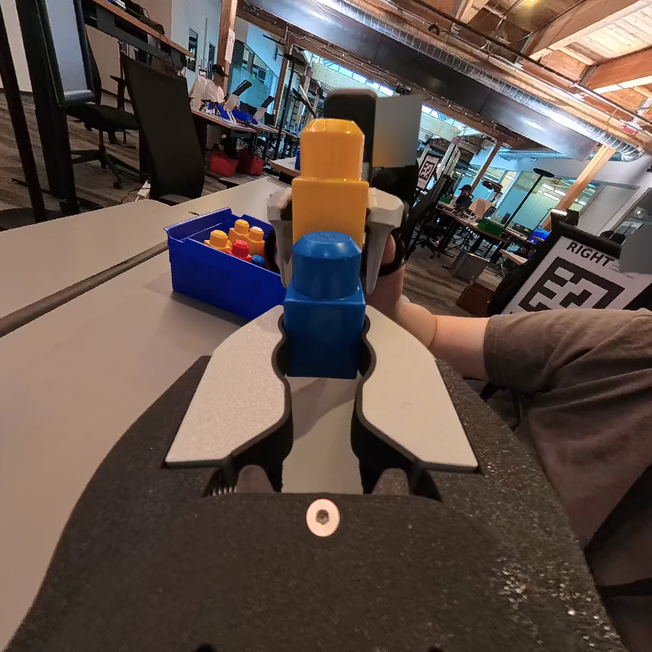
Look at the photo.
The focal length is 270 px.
How far from the table at (88, 352) is the blue block at (324, 317)?
Approximately 33.1 cm
How far is point (233, 146) away from point (4, 81)?
Approximately 328.1 cm
Based on this photo, what's the distance between point (90, 191) and point (441, 219)?
Approximately 486.9 cm
how much behind point (254, 405) is point (13, 527)
Approximately 10.9 cm
Who's farther from the camera here, the blue block at (324, 317) or point (175, 441)?
The blue block at (324, 317)
Work out how far point (254, 405) is from point (175, 441).
Approximately 2.0 cm
Hey, which is nearer the camera, point (4, 81) or the table at (88, 352)?
The table at (88, 352)
